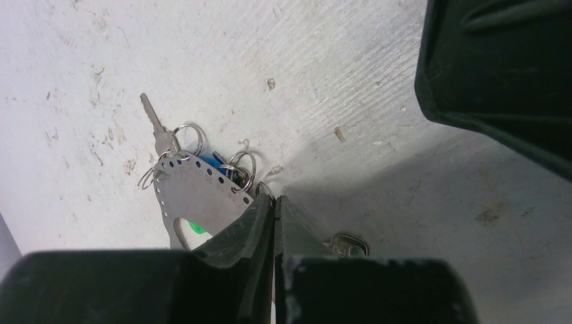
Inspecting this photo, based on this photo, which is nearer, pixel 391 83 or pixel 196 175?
pixel 391 83

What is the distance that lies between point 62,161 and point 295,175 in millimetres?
296

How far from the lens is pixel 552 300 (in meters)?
0.104

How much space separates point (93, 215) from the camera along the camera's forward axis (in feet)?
1.001

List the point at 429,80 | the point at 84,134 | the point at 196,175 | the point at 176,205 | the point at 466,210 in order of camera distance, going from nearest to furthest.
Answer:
the point at 429,80, the point at 466,210, the point at 196,175, the point at 176,205, the point at 84,134

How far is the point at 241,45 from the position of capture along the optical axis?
148mm

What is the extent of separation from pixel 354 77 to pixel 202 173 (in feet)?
0.348

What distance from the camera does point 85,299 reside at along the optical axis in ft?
0.098

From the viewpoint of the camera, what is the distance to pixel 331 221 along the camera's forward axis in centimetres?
14.6

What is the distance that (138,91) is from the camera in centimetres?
20.6

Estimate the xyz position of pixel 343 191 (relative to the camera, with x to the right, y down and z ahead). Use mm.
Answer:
(28, 12, 138)

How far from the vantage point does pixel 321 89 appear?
0.131 m

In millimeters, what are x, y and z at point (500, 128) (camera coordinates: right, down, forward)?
(47, -8, 63)

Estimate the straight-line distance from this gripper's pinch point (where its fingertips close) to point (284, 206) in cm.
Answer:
3.1

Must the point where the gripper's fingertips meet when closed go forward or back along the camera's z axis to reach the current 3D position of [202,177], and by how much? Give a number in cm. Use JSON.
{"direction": "forward", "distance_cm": 3.1}

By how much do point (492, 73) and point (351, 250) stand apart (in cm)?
10.3

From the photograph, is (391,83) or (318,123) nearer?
(391,83)

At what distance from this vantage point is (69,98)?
26.7 cm

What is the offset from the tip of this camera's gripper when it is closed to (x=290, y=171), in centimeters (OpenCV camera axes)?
(0.8, -1.4, 0.3)

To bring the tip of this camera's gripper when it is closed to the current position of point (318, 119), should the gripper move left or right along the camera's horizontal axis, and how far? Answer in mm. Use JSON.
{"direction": "right", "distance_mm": 21}

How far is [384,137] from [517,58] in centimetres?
6.8

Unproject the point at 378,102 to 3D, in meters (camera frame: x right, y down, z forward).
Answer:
(0.038, -0.026, 0.119)

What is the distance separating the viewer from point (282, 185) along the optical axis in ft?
0.516

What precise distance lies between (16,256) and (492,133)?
2.429 feet

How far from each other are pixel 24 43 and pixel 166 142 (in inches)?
8.76

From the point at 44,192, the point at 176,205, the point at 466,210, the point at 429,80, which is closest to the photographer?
the point at 429,80
